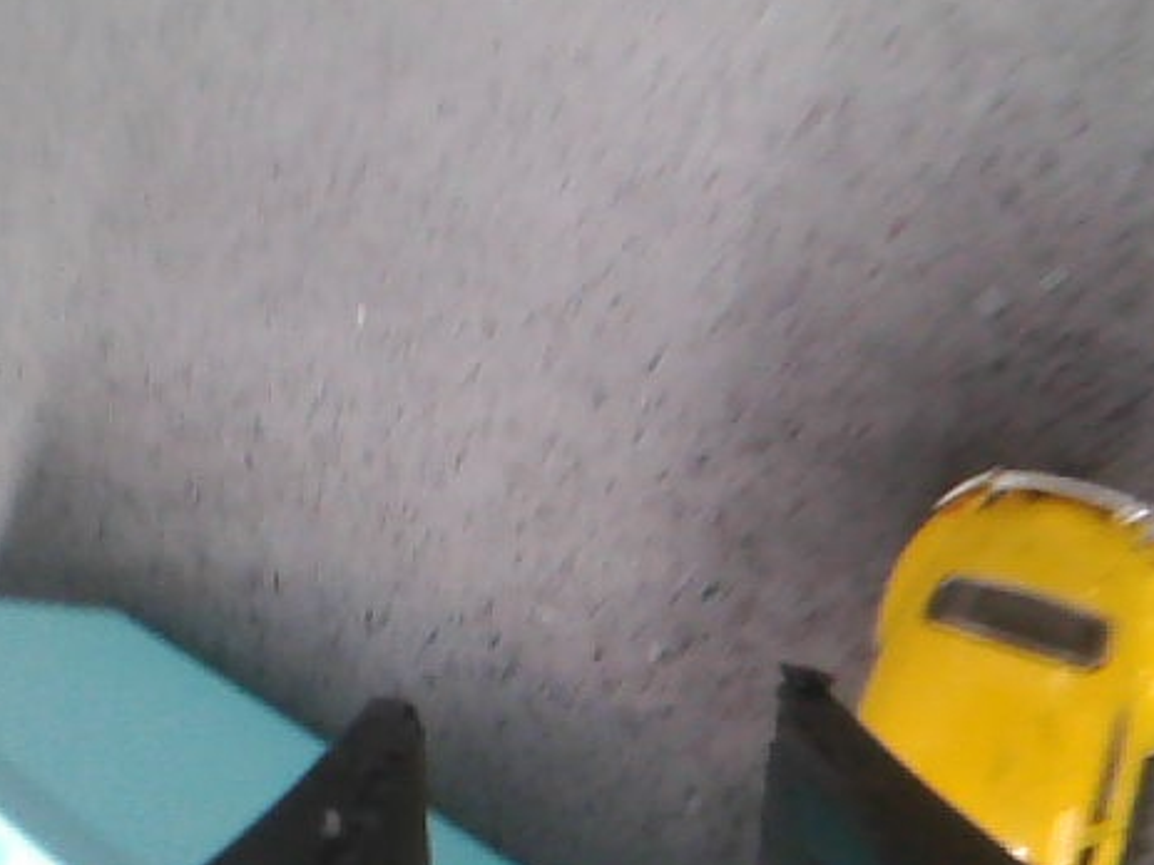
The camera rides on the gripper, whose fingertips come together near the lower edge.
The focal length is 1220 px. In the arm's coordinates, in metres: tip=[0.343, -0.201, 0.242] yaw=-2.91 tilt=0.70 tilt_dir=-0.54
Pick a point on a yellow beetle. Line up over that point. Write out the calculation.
Yellow beetle: pixel (1043, 597)
Spot straight below the gripper: (908, 753)
Offset right in the image ≈ 0.029 m
Offset up in the image ≈ 0.027 m
Image right, in the arm's axes = (cos(yaw), sin(yaw)) = (cos(-2.91), sin(-2.91)) = (-0.973, -0.230)
Image up, in the arm's axes = (-sin(yaw), cos(yaw)) = (0.230, -0.973)
Move = offset right · image right + offset up · image up = 0.029 · (-0.973, -0.230) + 0.027 · (0.230, -0.973) = (-0.022, -0.033) m
New position = tip + move = (0.343, -0.201) + (-0.022, -0.033) = (0.321, -0.234) m
Length of the move = √((-0.022)² + (-0.033)²) = 0.040 m
Lined up to begin with (within 0.02 m)? 0.040 ≥ 0.02, so no
